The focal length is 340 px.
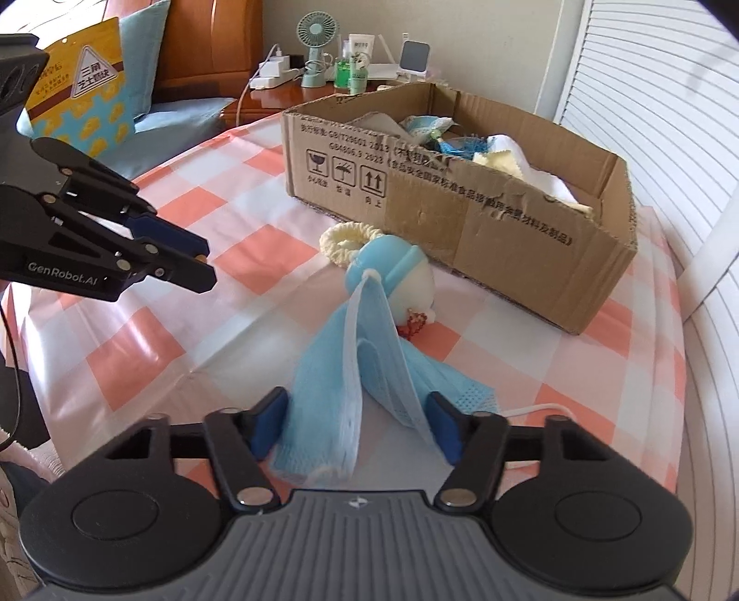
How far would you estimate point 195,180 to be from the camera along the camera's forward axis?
0.295m

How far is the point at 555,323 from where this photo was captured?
0.190 meters

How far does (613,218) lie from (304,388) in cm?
26.9

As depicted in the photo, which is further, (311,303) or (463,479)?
(311,303)

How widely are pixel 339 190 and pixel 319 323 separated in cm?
10.3

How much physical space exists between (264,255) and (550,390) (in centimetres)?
19.9

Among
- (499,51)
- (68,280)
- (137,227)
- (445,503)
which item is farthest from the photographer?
(499,51)

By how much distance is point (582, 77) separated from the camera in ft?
1.830

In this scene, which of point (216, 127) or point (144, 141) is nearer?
point (144, 141)

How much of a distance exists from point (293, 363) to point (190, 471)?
0.248ft

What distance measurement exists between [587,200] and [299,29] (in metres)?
0.757

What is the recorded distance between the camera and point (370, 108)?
11.42 inches

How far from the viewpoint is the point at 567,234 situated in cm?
15.1

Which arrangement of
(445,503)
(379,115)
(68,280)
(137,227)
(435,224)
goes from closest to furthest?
(445,503) → (68,280) → (137,227) → (435,224) → (379,115)

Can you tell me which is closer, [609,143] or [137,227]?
[137,227]

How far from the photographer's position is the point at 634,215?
15.9 cm

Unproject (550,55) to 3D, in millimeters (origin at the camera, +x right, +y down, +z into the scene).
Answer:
(528, -715, 620)

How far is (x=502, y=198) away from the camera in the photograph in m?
0.164

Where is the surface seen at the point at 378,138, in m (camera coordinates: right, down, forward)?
(0.013, -0.107, 0.185)

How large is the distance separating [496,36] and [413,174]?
88.2 centimetres

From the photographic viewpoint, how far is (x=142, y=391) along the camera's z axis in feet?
0.508

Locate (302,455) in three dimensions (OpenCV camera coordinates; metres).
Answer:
(-0.018, 0.046, 0.109)

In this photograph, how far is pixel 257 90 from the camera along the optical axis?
2.284ft
